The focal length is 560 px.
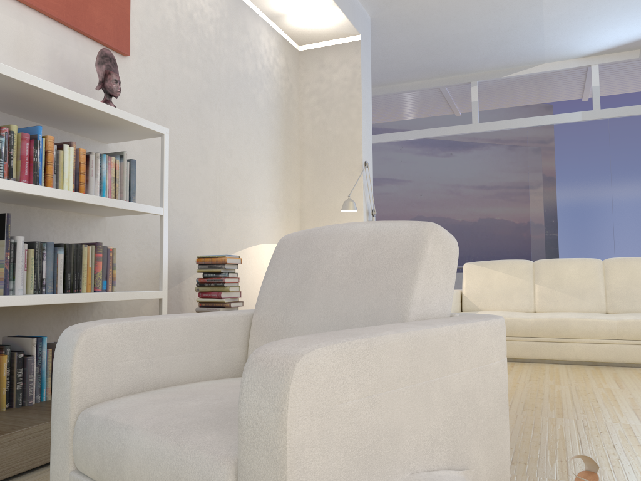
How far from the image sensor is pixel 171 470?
107cm

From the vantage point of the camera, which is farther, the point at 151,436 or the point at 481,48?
the point at 481,48

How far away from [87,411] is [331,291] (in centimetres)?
71

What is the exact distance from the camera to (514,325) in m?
4.51

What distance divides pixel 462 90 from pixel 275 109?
3960 millimetres

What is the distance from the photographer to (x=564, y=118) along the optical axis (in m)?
7.40

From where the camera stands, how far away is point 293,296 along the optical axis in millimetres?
1713

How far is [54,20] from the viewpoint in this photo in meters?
3.03

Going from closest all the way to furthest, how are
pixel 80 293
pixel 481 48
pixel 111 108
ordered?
pixel 80 293 → pixel 111 108 → pixel 481 48

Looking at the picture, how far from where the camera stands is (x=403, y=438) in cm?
111

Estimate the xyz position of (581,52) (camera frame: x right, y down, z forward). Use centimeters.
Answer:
(338, -243, 719)

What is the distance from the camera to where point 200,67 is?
170 inches

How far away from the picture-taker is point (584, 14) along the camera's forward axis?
20.1ft

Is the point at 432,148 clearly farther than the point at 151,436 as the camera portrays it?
Yes

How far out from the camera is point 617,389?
11.1ft

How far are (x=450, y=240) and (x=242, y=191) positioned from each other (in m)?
3.46

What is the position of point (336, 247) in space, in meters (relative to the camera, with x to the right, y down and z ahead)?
(0.05, 0.02, 1.69)

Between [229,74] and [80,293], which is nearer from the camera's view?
[80,293]

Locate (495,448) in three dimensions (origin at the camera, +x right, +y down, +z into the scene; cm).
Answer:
(44, 53, 141)

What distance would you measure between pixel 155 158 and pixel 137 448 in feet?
9.51

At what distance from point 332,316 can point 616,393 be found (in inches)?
99.0

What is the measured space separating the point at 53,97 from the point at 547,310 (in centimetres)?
423

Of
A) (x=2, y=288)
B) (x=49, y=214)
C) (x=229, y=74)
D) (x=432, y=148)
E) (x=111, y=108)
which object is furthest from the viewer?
(x=432, y=148)
